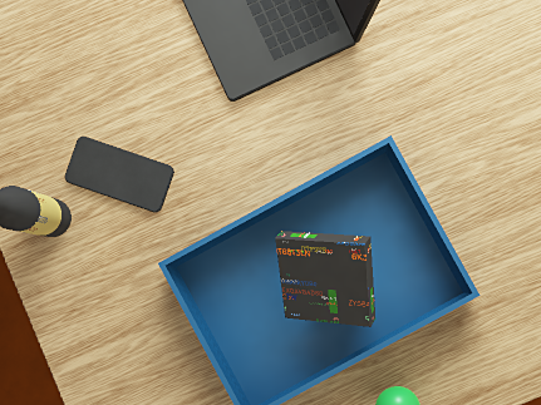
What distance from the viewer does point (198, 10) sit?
1.128 m

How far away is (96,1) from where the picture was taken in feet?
3.797

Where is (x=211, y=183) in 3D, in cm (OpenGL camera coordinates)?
(-9.0, 2.8, -110.6)

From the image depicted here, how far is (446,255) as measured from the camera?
102.6 cm

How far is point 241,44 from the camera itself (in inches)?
43.94

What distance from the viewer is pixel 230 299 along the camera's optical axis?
1.079m

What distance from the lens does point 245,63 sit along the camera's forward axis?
1.112 metres

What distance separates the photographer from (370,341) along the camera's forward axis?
105.2 centimetres

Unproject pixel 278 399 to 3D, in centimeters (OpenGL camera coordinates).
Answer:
(1.0, -27.8, -98.4)

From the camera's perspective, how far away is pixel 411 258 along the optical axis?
106.2 centimetres

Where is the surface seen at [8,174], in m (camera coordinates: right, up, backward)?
(-0.405, 0.041, -1.136)

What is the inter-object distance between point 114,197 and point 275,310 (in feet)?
0.987

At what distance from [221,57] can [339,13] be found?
192 millimetres

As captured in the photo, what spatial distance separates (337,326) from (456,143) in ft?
1.094

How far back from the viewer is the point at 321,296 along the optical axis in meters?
0.972
